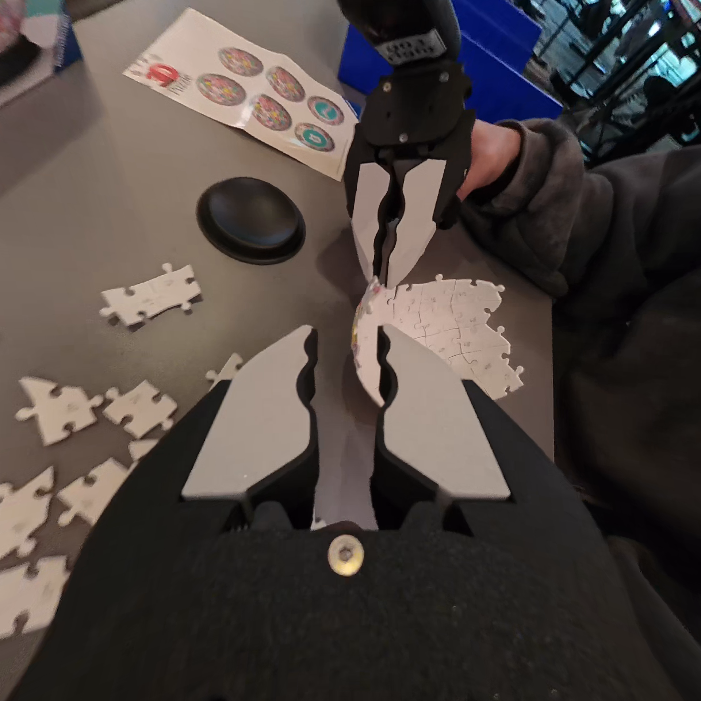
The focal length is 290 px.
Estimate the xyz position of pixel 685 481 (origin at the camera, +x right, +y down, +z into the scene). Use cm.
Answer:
(30.8, 12.0, 27.0)

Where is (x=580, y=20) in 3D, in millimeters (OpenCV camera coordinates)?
(2752, -3948, 3516)

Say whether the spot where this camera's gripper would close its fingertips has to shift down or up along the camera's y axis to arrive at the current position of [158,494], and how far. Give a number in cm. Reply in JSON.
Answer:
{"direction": "down", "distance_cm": 4.0}

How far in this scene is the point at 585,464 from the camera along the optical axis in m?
0.345

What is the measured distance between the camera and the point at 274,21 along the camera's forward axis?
0.373 meters

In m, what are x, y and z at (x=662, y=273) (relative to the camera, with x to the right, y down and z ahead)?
(0.394, -0.097, 0.372)

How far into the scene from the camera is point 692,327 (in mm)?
315

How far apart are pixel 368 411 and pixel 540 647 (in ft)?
0.666

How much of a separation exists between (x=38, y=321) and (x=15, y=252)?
51 millimetres

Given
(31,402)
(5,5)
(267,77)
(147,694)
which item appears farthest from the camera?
(267,77)

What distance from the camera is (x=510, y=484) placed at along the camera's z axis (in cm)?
6.4

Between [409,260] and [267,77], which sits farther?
[267,77]

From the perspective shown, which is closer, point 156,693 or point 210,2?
point 156,693

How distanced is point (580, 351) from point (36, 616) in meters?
0.574

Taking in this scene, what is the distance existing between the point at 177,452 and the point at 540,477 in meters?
0.084

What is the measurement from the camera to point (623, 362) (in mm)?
364

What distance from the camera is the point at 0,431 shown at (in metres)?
0.158

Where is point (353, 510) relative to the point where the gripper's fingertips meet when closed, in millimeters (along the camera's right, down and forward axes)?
(4, 125, 69)

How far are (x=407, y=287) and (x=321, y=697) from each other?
9.20 inches

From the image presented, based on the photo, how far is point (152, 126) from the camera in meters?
0.257

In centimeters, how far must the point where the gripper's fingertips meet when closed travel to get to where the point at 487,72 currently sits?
41.0

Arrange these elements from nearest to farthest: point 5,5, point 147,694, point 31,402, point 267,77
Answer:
point 147,694 → point 31,402 → point 5,5 → point 267,77

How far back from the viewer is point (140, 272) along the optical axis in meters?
0.212

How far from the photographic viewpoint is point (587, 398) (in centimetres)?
37.9

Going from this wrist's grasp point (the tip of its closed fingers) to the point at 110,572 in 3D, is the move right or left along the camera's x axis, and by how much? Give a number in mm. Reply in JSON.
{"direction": "left", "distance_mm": 40}

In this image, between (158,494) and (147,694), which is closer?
(147,694)

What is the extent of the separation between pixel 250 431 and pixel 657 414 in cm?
42.7
